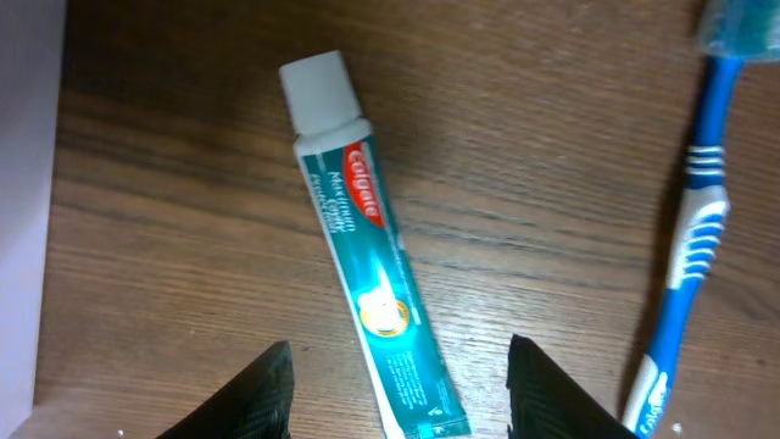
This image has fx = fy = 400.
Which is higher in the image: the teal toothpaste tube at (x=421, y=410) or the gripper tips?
The gripper tips.
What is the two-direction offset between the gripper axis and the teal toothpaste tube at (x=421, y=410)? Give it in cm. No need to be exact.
1 cm right and 5 cm down.
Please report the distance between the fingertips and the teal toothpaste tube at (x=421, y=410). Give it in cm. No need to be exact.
~5 cm.
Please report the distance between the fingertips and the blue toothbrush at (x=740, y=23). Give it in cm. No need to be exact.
~14 cm.
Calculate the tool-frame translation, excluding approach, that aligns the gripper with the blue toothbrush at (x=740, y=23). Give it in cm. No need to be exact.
10 cm right and 8 cm up.
